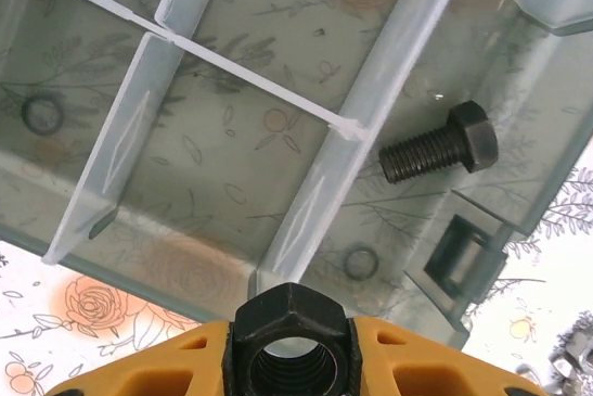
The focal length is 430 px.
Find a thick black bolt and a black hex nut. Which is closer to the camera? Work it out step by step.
Thick black bolt: at (467, 141), depth ~ 15.1 cm
Black hex nut: at (296, 385), depth ~ 8.3 cm
Compare the depths: 8.3 < 15.1
Answer: black hex nut
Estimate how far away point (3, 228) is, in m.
0.13
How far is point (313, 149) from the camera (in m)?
0.17
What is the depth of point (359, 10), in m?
0.16
